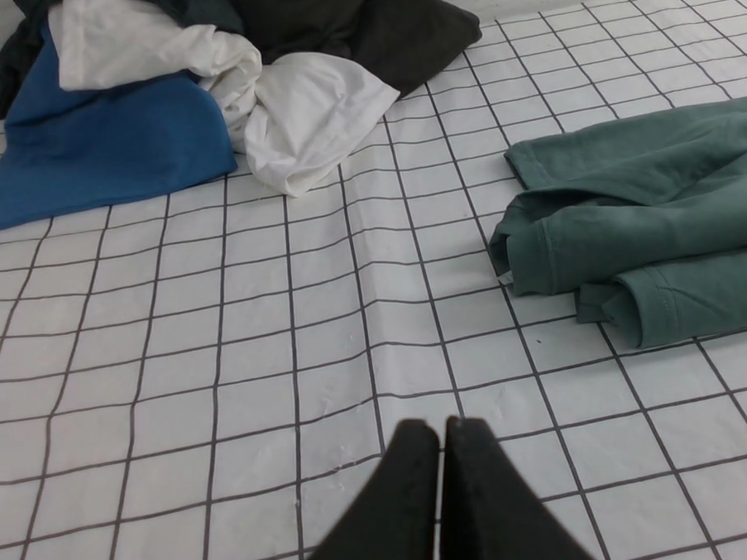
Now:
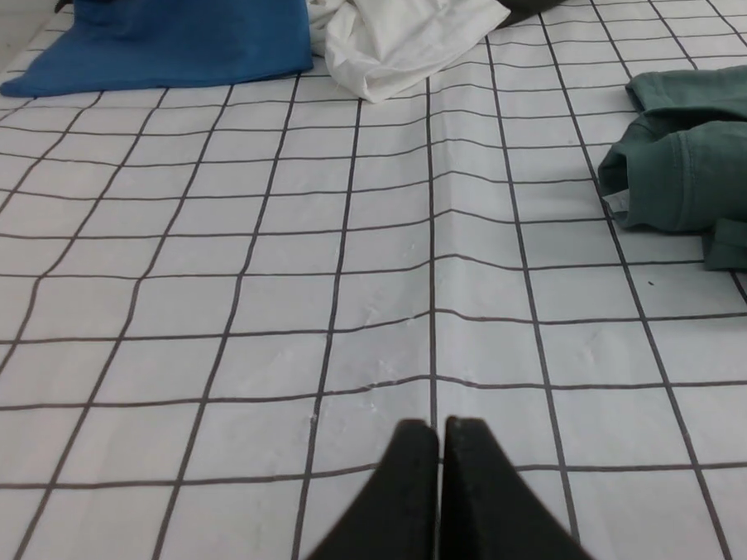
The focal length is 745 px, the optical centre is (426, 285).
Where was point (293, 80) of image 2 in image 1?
[222, 182]
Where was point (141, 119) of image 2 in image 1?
[95, 243]
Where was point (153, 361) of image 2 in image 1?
[161, 475]
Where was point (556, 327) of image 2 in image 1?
[471, 391]
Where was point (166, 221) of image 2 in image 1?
[141, 343]
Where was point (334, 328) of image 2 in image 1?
[300, 421]
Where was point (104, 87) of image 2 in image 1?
[53, 213]
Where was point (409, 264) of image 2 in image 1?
[350, 354]
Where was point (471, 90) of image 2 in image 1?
[378, 175]
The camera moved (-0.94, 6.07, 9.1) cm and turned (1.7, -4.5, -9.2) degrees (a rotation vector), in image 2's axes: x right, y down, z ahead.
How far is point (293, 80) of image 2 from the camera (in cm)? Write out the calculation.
Same point in image 1: (222, 182)
Lens distortion: small
Corrected for the turn = (222, 182) rotated by (-1.7, 4.5, 9.2) degrees = (301, 180)
Parallax in y = 180 − 80 = 100 px
Pixels from centre = 180 − 285 = -105 px
Depth = (focal length × move down − pixels from centre × move ahead) / parallax = (745 × 6.07 − (-105) × 9.1) / 100 = (4522.15 − (-955.5)) / 100 = 5477.65 / 100 = 54.8 cm
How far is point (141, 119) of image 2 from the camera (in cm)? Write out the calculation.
Same point in image 1: (95, 243)
Lens distortion: small
Corrected for the turn = (95, 243) rotated by (-1.7, 4.5, 9.2) degrees = (172, 220)
Parallax in y = 220 − 119 = 101 px
Pixels from centre = 220 − 285 = -65 px
Depth = (focal length × move down − pixels from centre × move ahead) / parallax = (745 × 6.07 − (-65) × 9.1) / 101 = (4522.15 − (-591.5)) / 101 = 5113.65 / 101 = 50.6 cm
